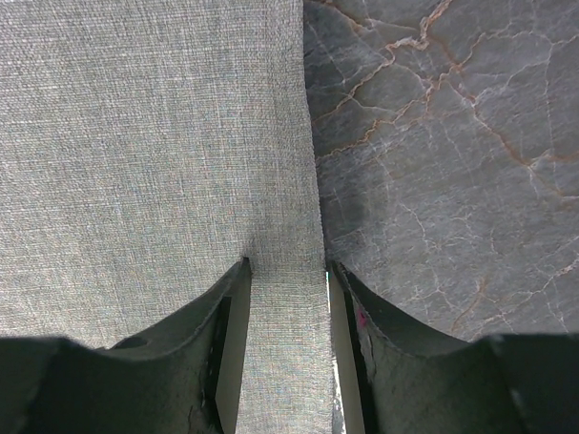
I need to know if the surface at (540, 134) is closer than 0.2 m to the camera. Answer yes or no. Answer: Yes.
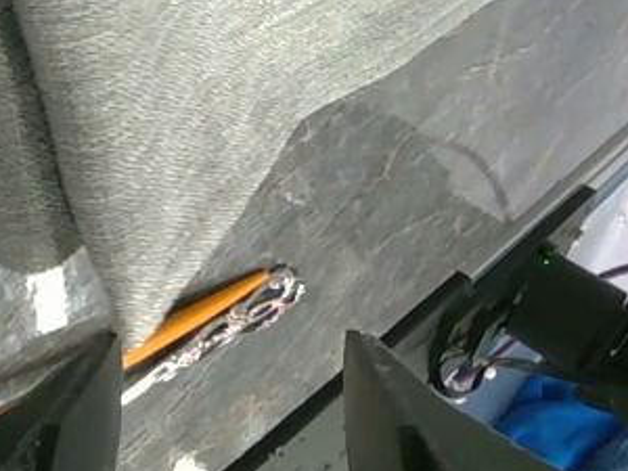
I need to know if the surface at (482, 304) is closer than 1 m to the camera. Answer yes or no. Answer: Yes.
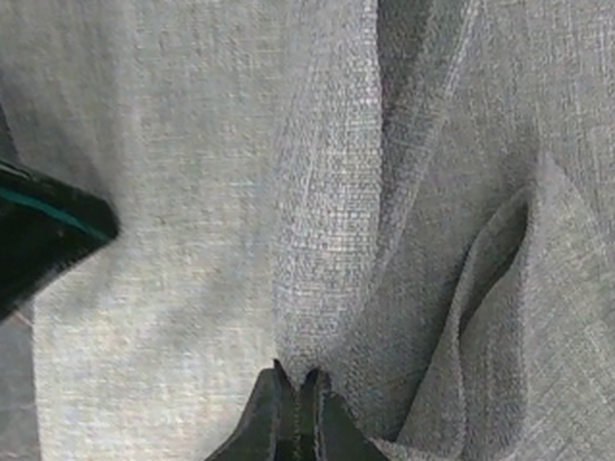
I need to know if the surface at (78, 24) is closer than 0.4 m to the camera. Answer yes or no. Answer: Yes.
